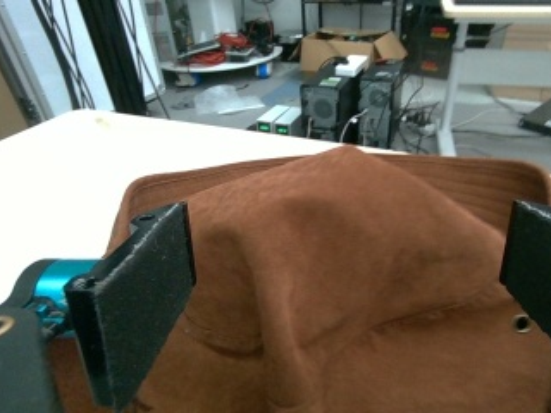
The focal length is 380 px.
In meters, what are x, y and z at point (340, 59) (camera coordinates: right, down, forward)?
(0.288, -0.652, 1.633)

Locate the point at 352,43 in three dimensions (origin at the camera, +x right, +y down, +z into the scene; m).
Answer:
(0.485, -1.026, 2.317)

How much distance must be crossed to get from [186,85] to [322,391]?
2837 millimetres

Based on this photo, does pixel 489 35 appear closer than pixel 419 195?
No

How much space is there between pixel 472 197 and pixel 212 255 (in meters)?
0.207

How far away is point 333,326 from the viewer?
12.3 cm

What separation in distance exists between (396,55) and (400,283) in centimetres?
261.9

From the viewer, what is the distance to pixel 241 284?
12.6 cm

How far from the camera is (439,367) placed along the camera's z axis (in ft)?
0.449

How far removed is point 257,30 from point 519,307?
126.45 inches

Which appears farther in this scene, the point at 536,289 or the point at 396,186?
the point at 396,186

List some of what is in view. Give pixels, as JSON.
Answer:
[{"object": "small metal eyelet", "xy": [522, 324]}]

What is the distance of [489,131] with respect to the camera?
5.967 feet

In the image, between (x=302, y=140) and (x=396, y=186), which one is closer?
(x=396, y=186)

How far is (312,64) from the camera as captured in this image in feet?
8.231

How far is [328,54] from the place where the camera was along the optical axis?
2.431 metres

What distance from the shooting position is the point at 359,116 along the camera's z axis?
162.0 centimetres

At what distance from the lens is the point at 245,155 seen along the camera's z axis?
411 millimetres
